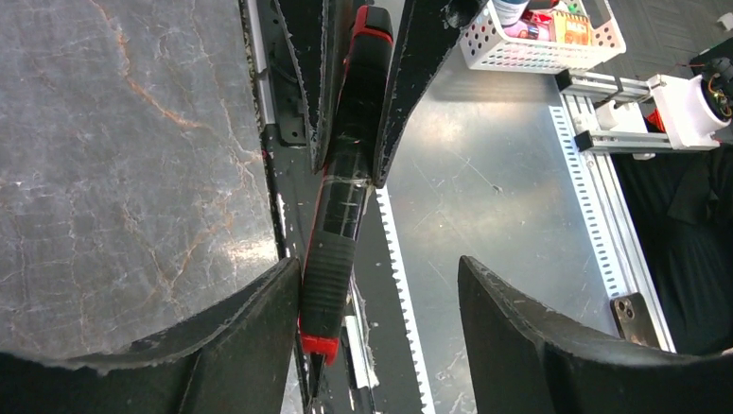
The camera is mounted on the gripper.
- How far does the surface at (131, 180) lie from the point of view of this shot in inches?
= 14.3
- How far does the surface at (602, 233) lie from the point of view of this shot in inches?
= 24.4
- How far does the surface at (325, 43) lie from the point of view of this shot in inches?
= 4.4
- How far does the surface at (200, 255) lie from the point of view of this shot in inches?
= 14.5
